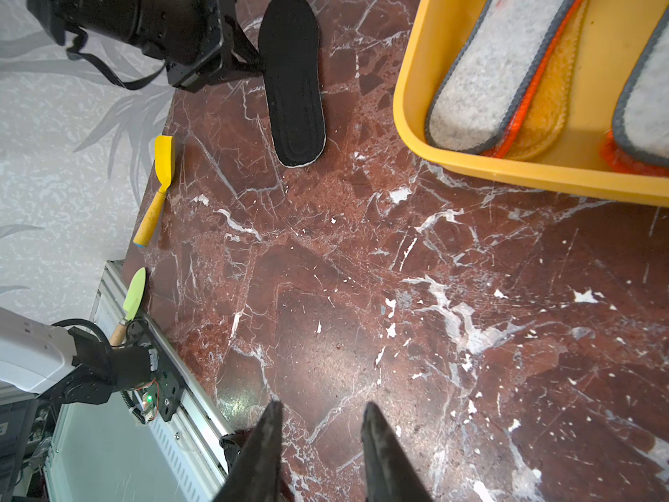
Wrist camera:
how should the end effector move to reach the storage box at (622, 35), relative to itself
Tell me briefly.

21 centimeters to the right, 13 centimeters up and 18 centimeters forward, gripper frame.

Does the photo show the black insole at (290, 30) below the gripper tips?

No.

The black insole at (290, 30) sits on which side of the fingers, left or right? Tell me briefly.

I'm going with left.

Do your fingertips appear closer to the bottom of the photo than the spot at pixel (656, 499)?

No.

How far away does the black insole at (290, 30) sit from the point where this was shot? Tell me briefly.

38 centimeters or so.

